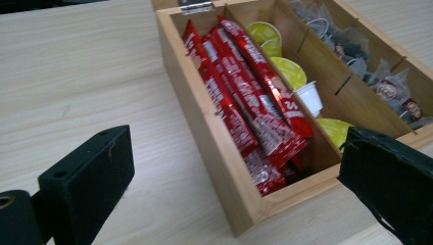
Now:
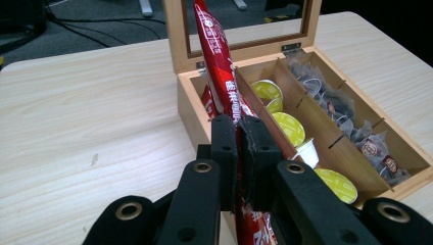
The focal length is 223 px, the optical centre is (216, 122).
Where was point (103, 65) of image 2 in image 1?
[85, 19]
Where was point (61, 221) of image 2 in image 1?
[23, 171]
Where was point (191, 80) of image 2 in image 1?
[171, 16]
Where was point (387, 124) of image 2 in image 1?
[410, 62]
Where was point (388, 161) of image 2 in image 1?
[410, 105]
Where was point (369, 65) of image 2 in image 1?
[388, 19]
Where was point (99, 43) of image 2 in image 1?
hidden
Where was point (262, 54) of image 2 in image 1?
out of view
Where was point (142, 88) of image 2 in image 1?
[126, 40]
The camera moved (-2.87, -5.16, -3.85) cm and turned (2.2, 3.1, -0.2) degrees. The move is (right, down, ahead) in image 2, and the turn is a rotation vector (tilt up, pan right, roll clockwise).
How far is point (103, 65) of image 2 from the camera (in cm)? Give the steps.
In image 1: (85, 19)
Lens distortion: small
Without the rotation = (85, 19) rotated by (-2.2, -3.1, 0.2) degrees = (71, 25)
Parallax in y = 25 - 65 = -40 px
Pixels from centre = 25 - 122 = -97 px
Depth = (focal length * move down - pixels from centre * move ahead) / parallax = (223 * (-5.16) - (-97) * (-3.85)) / (-40) = (-1150.68 - 373.45) / (-40) = -1524.13 / (-40) = 38.1 cm
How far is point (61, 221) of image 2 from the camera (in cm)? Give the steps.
In image 1: (23, 171)
Lens distortion: small
Without the rotation = (23, 171) rotated by (-2.2, -3.1, 0.2) degrees = (-1, 182)
Parallax in x = -1 - 61 = -62 px
Pixels from centre = -1 - 216 = -217 px
Depth = (focal length * move right - pixels from centre * move ahead) / parallax = (223 * (-2.87) - (-217) * (-3.85)) / (-62) = (-640.01 - 835.45) / (-62) = -1475.46 / (-62) = 23.8 cm
